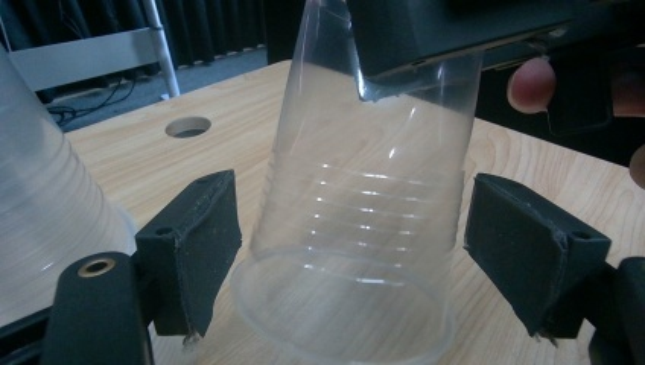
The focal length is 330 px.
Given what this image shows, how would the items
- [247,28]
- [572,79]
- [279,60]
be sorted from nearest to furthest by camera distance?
[572,79] < [279,60] < [247,28]

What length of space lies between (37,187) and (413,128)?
0.100 meters

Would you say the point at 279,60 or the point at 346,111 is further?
the point at 279,60

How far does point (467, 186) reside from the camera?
0.298 m

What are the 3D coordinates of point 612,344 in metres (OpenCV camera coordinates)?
(0.055, 0.031, 0.062)

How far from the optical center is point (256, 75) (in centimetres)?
49.9

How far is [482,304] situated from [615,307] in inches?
6.24

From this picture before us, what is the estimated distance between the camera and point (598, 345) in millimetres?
64

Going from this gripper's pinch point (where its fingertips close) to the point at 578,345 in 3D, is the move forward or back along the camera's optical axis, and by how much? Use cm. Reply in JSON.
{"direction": "forward", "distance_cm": 7.3}

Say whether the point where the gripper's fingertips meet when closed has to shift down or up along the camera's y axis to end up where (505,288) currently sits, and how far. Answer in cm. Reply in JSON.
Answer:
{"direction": "down", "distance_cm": 2.1}

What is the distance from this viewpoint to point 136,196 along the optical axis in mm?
279

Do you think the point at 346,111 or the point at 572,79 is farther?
the point at 572,79

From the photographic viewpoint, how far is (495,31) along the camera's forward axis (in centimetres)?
6.1

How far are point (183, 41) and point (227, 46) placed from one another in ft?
1.048

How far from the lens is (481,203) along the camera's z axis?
0.094 meters

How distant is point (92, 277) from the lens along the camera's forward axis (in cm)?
5.9

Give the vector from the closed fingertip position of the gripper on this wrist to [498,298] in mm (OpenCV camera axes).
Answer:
(102, 67, 95)

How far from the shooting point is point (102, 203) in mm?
110

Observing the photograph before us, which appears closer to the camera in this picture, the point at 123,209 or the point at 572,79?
the point at 572,79

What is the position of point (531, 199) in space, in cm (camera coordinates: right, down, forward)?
(5.3, 0.4, 8.2)

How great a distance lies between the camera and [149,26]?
56.57 inches

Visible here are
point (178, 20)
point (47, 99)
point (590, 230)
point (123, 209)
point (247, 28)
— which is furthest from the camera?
point (247, 28)

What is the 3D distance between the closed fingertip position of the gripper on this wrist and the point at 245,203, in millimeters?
179

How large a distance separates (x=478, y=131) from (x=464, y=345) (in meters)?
0.264

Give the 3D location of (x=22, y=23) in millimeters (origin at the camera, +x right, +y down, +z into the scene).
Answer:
(-1384, -735, 1520)

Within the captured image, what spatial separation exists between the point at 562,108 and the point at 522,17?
0.244 feet

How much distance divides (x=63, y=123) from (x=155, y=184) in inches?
66.90
